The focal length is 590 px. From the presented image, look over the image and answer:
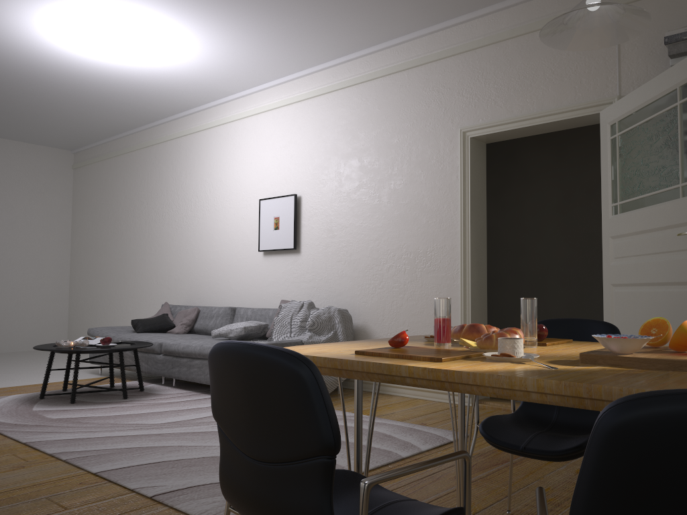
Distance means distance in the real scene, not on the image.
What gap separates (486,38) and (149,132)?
5252 millimetres

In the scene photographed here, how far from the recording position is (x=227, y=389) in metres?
1.17

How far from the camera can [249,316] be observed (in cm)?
607

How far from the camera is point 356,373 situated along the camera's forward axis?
1.37 m

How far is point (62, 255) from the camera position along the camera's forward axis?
31.4 feet

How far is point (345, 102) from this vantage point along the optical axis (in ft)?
19.1

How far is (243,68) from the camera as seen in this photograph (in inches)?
240

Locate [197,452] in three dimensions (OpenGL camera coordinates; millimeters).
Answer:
(-941, -1078, -3299)

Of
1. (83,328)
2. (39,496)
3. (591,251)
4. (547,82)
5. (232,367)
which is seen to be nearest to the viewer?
(232,367)

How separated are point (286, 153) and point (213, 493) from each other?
4307mm

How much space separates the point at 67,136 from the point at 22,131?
1.89 feet

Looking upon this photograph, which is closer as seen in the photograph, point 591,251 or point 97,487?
point 97,487

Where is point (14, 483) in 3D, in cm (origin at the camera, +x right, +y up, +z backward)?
(-165, -105, -278)

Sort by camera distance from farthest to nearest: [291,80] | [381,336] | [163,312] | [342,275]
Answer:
[163,312]
[291,80]
[342,275]
[381,336]

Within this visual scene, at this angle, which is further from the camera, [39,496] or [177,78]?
[177,78]

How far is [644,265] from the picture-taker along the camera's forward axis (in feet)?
11.7

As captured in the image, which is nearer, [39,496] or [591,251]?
[39,496]

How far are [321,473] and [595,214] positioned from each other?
7227 mm

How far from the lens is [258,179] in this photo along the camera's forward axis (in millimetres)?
6630

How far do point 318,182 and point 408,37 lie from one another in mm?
1640

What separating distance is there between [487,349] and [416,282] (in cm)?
368

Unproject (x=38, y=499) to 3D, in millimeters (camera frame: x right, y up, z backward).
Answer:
(-1423, -1045, -2574)

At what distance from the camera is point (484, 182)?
5042 millimetres
